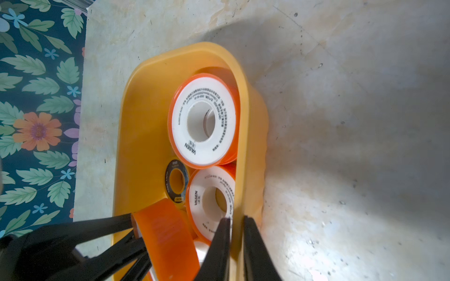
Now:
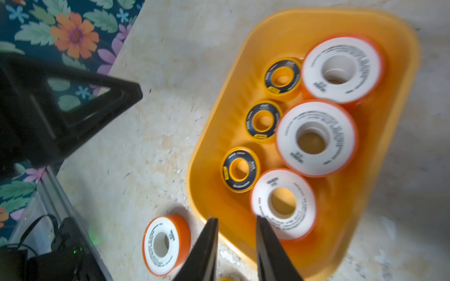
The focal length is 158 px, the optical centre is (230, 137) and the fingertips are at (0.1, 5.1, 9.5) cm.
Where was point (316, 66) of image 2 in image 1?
[182, 122]
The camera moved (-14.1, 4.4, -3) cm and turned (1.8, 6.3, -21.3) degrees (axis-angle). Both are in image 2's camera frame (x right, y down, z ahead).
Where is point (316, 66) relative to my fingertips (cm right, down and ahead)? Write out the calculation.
Match in image 1: (182, 122)
Lens distortion: small
Corrected for the turn = (182, 122) rotated by (-1.8, -6.3, 21.3) degrees = (171, 106)
Parallax in x = 171 - 316 = -145 px
Pixels from centre = 171 - 230 = -59 px
Depth = (focal length * move right - pixels from centre * move ahead) / parallax = (158 * (-14.1) - (-59) * (-3)) / (-145) = (-2227.8 - 177) / (-145) = -2404.8 / (-145) = 16.6 cm
Right of the camera ≈ 9.1 cm
Down from the camera ≈ -7.0 cm
From the fingertips = (right, down, depth) - fingertips = (9.1, -7.0, 16.6) - (0.1, 5.1, 9.5) = (9.0, -12.1, 7.1) cm
Would closing now pinch that exact spot? no
